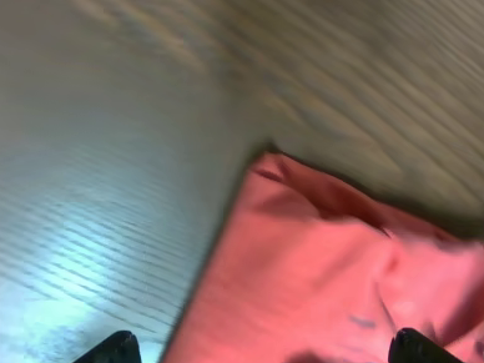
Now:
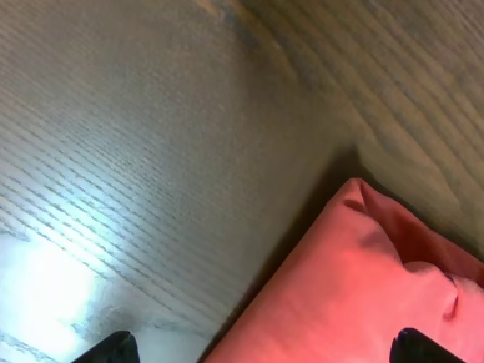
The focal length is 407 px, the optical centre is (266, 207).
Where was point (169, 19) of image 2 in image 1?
[65, 33]
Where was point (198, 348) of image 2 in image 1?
[156, 355]
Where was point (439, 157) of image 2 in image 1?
[370, 127]
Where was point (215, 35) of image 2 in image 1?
[115, 42]
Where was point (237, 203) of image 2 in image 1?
[170, 204]
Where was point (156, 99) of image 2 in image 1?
[68, 113]
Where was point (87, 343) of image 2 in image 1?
out of view
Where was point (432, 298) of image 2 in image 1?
[375, 269]
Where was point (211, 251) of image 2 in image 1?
[153, 256]
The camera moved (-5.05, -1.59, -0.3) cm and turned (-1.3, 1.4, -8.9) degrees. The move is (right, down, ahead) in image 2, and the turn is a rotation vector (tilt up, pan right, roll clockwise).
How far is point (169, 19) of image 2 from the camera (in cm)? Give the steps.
Match in image 1: (65, 33)
Lens distortion: small
With the camera's turn undone = (65, 33) rotated by (1.3, -1.4, 8.9) degrees = (81, -11)
Disparity in x = 81 - 169 = -88 px
Pixels from centre = 81 - 266 = -185 px
Depth = (focal length · move right - pixels from centre · move ahead) / disparity = (407 · (-5.05) - (-185) · (-0.3)) / (-88) = (-2055.35 - 55.5) / (-88) = -2110.85 / (-88) = 24.0 cm
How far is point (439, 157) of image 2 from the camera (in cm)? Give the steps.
Match in image 1: (370, 127)
Lens distortion: small
With the camera's turn undone = (370, 127) rotated by (1.3, -1.4, 8.9) degrees = (372, 134)
Disparity in x = 372 - 439 = -67 px
Pixels from centre = 372 - 266 = 106 px
Depth = (focal length · move right - pixels from centre · move ahead) / disparity = (407 · (-5.05) - 106 · (-0.3)) / (-67) = (-2055.35 - (-31.8)) / (-67) = -2023.55 / (-67) = 30.2 cm
